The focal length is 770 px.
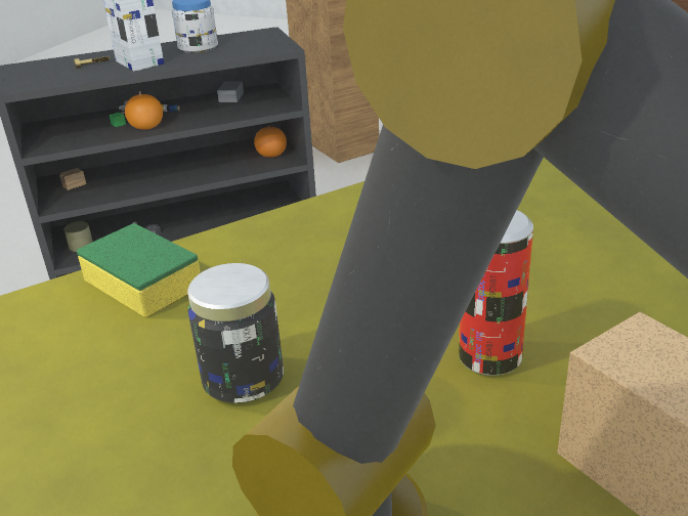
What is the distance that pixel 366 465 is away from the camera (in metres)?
0.408

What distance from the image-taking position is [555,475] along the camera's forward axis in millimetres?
539

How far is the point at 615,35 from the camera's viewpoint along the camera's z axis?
22.6cm

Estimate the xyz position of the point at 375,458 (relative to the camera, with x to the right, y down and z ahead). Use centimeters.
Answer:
(1.7, 10.6, 40.9)

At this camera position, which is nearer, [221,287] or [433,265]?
[433,265]

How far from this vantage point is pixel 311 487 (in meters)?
0.402

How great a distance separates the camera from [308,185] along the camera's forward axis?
1802 mm

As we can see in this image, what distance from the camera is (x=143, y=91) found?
69.73 inches

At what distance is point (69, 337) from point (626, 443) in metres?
0.486

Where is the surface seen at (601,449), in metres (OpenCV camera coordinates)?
(0.173, 0.129, 0.514)

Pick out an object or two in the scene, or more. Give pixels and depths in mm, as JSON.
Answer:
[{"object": "can", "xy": [500, 306], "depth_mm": 591}, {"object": "sponge", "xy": [139, 268], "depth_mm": 735}, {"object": "jar", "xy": [235, 332], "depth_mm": 578}]

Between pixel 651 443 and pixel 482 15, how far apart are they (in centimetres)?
34.4

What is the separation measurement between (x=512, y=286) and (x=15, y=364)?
16.96 inches

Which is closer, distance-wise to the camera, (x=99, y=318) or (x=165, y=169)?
(x=99, y=318)

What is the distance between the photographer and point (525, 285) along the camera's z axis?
0.593 meters

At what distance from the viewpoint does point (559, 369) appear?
2.083 ft

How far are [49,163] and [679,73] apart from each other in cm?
174.2
